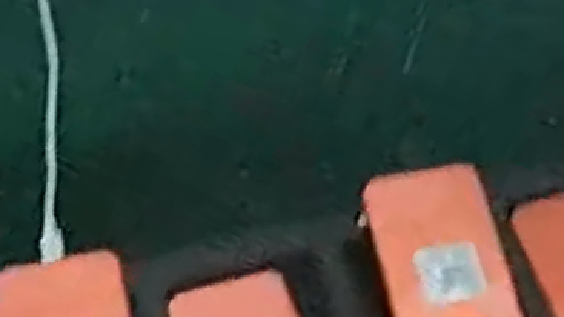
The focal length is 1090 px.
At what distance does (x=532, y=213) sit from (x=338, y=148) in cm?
13.7

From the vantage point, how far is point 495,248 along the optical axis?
71.1 centimetres

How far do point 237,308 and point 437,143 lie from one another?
0.572 ft

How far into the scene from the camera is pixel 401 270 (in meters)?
0.699

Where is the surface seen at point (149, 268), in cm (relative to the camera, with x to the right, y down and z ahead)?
(-8.3, 6.9, 67.9)

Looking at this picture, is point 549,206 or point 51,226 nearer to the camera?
point 51,226

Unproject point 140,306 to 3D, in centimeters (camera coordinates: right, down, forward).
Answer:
(-8.7, 9.2, 66.7)

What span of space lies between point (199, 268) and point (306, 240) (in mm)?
72

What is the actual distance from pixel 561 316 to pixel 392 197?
130 mm

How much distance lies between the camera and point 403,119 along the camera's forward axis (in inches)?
28.62

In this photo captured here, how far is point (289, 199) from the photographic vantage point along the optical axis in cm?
70.9

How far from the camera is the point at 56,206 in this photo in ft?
2.210

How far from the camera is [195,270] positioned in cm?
68.5

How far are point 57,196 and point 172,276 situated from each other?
0.290ft

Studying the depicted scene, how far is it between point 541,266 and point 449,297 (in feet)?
0.243

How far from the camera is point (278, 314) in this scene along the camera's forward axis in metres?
0.684

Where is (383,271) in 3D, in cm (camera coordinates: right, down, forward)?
(6.3, 7.1, 69.7)

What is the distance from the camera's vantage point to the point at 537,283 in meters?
0.724

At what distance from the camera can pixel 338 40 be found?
2.453 feet

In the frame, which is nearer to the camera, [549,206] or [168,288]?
[168,288]
